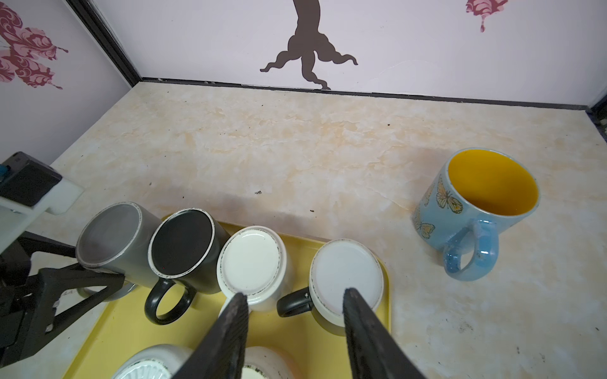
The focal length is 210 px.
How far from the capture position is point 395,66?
19.09 inches

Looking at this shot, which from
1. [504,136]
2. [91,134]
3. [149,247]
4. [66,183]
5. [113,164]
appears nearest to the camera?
[66,183]

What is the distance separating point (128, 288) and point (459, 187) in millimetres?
477

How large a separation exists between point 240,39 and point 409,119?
0.446 m

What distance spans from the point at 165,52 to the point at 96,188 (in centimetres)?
40.9

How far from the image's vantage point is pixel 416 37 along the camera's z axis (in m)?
0.438

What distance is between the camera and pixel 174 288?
1.029ft

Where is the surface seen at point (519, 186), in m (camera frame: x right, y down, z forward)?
(0.246, 0.007, 0.231)

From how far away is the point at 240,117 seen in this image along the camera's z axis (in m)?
0.517

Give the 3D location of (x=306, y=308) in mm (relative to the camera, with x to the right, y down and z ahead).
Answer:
(14, 142, 251)

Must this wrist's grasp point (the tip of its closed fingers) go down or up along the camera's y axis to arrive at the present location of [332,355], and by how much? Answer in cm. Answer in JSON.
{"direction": "down", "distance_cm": 14.3}

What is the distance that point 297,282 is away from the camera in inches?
11.71

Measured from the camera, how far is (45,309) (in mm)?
180

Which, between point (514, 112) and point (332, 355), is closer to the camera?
point (332, 355)

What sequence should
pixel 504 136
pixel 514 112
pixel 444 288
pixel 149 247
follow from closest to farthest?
1. pixel 149 247
2. pixel 444 288
3. pixel 504 136
4. pixel 514 112

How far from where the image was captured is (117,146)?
0.516 meters

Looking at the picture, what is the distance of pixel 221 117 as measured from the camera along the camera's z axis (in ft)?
1.731

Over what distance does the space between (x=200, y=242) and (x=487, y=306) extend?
0.353 m

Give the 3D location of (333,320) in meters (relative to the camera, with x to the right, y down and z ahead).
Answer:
(0.036, 0.122, 0.196)

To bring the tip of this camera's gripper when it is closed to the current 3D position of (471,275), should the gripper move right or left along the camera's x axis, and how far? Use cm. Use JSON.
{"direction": "right", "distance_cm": 18.3}

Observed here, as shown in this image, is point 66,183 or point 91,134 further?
point 91,134

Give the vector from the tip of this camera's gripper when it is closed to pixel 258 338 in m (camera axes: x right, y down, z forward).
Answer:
(-0.045, 0.137, 0.174)

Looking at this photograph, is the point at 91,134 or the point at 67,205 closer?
the point at 67,205

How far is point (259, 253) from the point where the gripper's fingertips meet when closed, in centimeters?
15.9

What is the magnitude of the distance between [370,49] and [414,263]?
0.423 metres

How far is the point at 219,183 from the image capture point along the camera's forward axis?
41.4 cm

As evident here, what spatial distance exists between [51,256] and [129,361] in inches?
12.73
